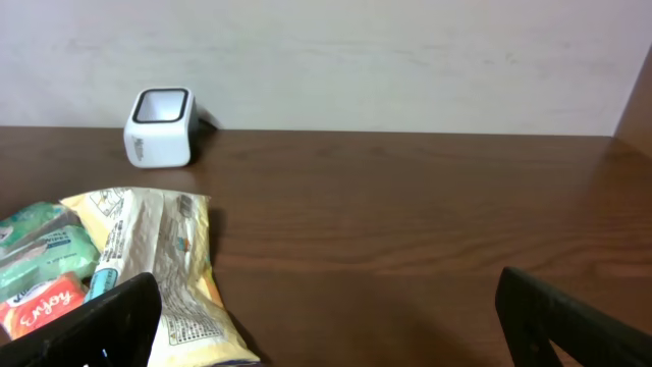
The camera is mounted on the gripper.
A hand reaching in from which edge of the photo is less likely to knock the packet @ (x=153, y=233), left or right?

right

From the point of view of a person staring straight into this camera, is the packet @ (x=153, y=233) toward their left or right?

right

